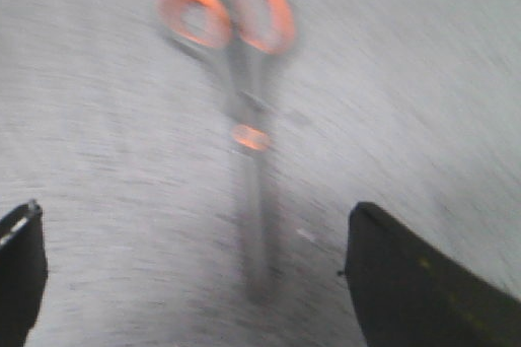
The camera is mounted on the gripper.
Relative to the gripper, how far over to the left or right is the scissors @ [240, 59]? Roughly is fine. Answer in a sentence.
Lining my fingers up with the scissors @ [240, 59] takes a sideways move of 1 inch right.

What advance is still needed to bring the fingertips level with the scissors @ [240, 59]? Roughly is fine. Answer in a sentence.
Ignoring sideways offset, the scissors @ [240, 59] are ahead of the fingertips along the tool axis by 7 inches.

